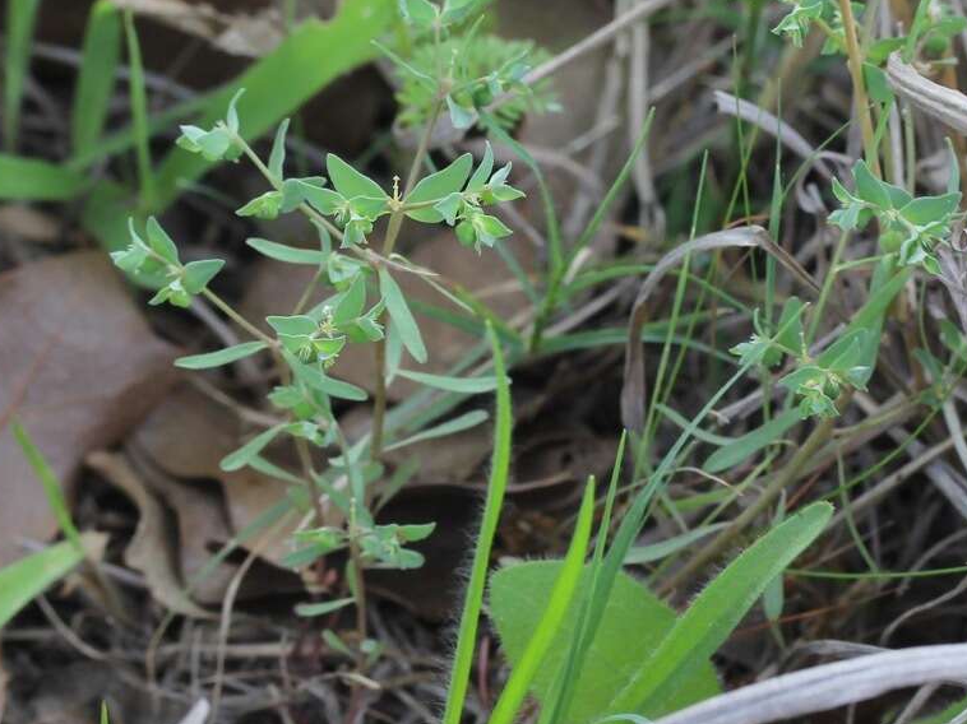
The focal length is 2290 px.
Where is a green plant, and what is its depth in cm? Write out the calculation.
Pixel: (328, 323)
Edge pixels: (328, 161), (332, 639)
Size in pixels = sqrt((332 - 328)^2 + (639 - 161)^2) = 478 px
True size: about 11.2 cm
Distance = focal length * true size / size in pixels = 2290 * 11.2 / 478 = 53.7 cm
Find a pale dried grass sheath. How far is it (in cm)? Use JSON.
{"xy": [840, 695], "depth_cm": 46.7}
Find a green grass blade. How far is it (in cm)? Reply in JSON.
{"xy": [522, 677], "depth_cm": 51.0}
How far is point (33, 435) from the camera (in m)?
0.679
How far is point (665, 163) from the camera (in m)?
0.732
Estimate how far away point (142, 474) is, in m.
0.685
